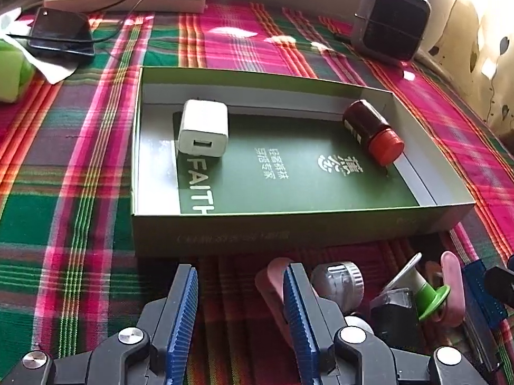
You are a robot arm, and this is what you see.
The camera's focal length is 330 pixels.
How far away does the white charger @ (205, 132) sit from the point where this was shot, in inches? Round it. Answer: Looks like 8 inches.
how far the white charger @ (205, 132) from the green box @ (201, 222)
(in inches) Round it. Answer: They're about 3 inches apart.
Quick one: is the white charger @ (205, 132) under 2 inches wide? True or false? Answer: True.
